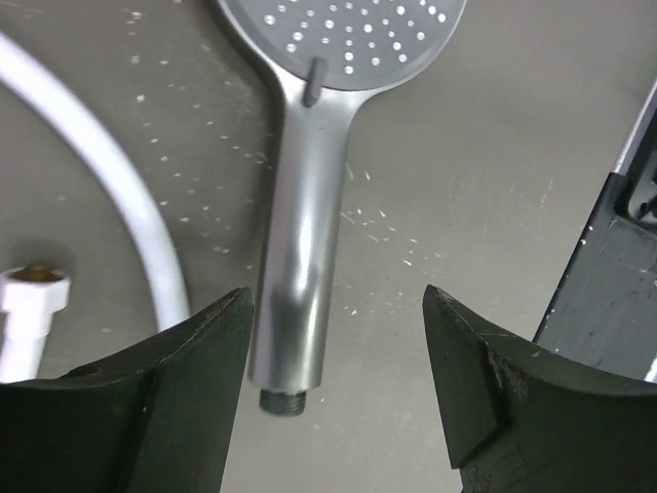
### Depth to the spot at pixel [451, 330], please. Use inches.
I'd say 4.5 inches.

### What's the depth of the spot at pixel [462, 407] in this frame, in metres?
Somewhere near 0.104 metres.

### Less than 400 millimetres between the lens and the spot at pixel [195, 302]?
yes

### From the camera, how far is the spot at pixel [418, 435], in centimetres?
About 25.9 centimetres.

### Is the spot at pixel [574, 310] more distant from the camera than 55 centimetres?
no

